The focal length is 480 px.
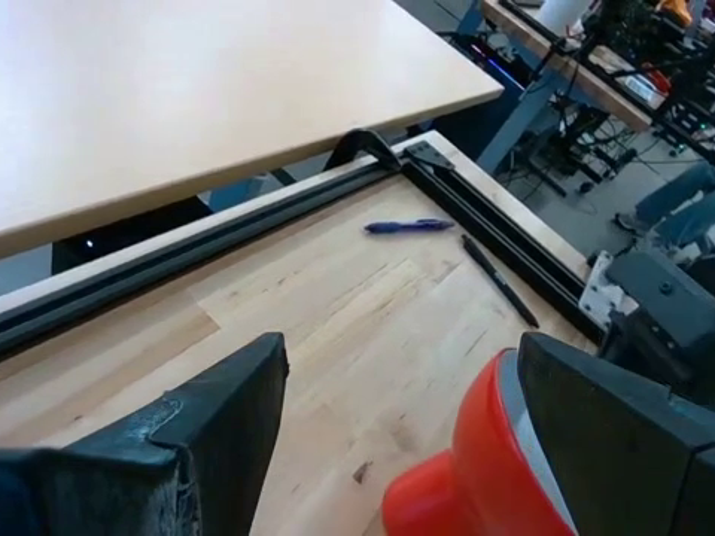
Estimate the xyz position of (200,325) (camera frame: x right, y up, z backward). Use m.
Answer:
(-0.118, -0.043, -0.365)

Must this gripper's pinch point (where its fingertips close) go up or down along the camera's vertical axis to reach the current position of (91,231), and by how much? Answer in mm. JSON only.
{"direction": "up", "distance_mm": 49}

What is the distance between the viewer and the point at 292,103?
62.3 centimetres

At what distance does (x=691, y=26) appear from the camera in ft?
8.036

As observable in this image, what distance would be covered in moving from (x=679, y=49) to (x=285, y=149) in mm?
2294

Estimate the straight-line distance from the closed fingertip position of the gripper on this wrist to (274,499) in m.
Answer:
0.243

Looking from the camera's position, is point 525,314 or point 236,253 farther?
point 525,314

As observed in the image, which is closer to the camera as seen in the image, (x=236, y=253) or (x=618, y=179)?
(x=236, y=253)

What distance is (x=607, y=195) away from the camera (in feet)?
10.793

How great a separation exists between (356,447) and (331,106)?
470 millimetres

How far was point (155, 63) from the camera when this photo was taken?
544mm

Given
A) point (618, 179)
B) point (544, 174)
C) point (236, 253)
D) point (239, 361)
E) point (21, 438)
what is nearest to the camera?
point (239, 361)

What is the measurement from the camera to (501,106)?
7.304 ft

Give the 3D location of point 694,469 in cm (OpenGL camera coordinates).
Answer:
(4.1, -2.5, -5.7)

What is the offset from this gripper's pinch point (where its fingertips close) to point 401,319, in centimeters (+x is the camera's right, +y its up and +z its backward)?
(3.1, -3.0, -35.8)

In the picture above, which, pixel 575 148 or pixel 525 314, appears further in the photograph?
pixel 575 148

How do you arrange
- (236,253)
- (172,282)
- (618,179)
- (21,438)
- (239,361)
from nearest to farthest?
(239,361)
(21,438)
(172,282)
(236,253)
(618,179)

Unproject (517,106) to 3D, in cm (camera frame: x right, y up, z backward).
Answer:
(70.6, 71.2, -211.6)

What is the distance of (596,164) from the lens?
3.237 meters

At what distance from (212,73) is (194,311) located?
34.3 cm

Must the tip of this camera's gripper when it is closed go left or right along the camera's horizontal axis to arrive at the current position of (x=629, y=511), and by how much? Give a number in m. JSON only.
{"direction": "right", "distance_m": 0.028}

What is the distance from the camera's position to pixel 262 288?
0.417 meters

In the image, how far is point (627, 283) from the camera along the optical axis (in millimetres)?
201

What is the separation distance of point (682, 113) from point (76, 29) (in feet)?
7.319

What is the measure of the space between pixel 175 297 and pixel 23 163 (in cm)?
15.7

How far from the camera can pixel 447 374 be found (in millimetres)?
446

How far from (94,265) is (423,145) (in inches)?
19.07
